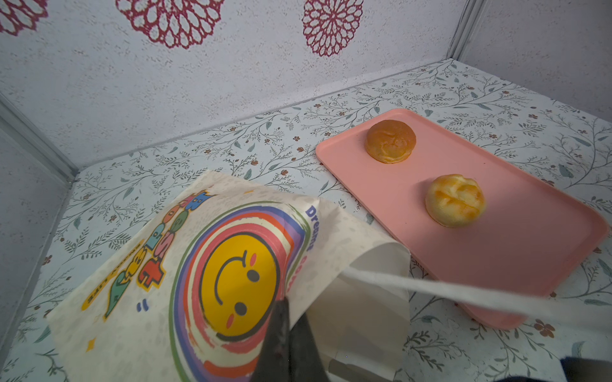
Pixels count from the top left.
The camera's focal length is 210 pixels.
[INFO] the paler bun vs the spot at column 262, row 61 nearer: the paler bun
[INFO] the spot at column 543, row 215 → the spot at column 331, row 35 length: 56 centimeters
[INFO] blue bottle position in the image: not in the image
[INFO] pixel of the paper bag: column 149, row 281
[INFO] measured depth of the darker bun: 40 centimeters
